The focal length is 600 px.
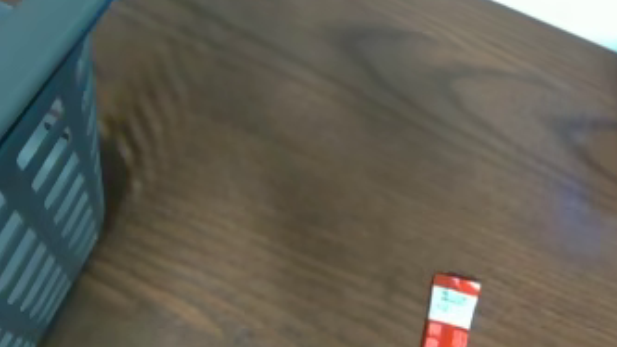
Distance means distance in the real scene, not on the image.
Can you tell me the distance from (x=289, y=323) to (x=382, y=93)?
0.641 ft

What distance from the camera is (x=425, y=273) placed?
42.9cm

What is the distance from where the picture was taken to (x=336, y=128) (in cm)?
46.3

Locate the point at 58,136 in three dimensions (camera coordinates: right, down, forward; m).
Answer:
(-0.093, -0.014, 0.236)

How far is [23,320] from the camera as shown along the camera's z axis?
1.040ft

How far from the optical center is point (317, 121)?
1.519ft

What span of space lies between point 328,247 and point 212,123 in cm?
12.5

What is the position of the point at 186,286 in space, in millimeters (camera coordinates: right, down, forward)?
(-79, 74, 403)

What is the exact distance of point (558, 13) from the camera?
527 millimetres

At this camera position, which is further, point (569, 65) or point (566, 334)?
point (569, 65)

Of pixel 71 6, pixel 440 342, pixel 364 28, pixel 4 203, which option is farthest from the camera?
pixel 364 28

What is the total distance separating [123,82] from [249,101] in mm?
91

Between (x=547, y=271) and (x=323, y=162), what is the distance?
19.0 cm

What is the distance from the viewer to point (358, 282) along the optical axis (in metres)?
0.419

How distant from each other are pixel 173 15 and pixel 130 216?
16.5 centimetres

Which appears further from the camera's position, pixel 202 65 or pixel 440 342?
pixel 202 65

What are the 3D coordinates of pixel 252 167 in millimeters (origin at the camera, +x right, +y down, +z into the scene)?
(-39, -4, 441)

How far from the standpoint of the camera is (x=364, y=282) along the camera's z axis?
1.377 ft

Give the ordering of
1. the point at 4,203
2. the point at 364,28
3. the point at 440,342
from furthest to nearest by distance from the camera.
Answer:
the point at 364,28 > the point at 440,342 > the point at 4,203

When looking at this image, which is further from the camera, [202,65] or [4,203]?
[202,65]

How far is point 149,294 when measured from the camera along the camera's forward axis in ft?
1.305

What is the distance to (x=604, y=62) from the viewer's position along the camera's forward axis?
1.739 ft

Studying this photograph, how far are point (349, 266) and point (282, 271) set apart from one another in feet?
0.154
